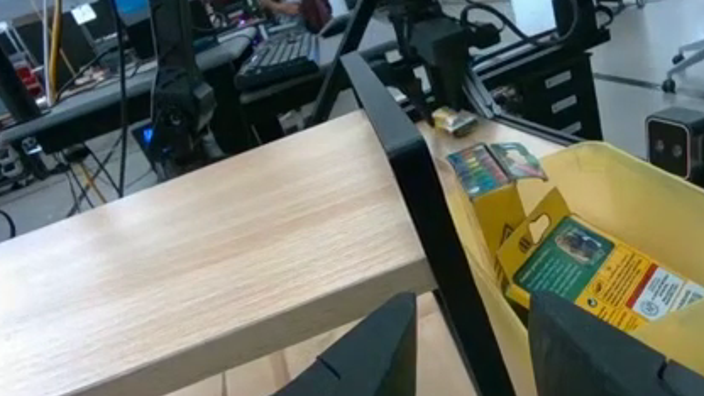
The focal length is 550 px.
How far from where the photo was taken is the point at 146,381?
179 mm

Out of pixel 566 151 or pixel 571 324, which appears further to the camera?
pixel 566 151

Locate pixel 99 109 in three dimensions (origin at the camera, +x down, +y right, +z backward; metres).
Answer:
(-0.166, -0.471, -1.107)

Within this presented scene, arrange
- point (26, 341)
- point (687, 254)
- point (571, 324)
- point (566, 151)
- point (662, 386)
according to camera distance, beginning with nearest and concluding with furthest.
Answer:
point (662, 386) → point (571, 324) → point (26, 341) → point (687, 254) → point (566, 151)

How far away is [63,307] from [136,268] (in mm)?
30

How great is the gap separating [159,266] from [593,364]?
0.204 metres

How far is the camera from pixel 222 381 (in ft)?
1.283

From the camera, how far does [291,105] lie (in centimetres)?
108.8

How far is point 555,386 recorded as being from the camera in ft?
0.278

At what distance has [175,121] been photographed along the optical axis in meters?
0.694

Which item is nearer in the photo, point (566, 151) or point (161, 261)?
point (161, 261)

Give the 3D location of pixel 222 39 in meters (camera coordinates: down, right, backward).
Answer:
(-0.375, -0.301, -1.362)

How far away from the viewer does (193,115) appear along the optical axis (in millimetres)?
691

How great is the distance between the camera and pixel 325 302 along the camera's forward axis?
0.176 m

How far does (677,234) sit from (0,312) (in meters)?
0.335

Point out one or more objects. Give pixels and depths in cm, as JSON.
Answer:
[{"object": "wooden board", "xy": [168, 269], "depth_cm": 23.5}]

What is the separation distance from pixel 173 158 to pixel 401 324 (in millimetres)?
670

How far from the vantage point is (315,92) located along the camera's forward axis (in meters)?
1.086
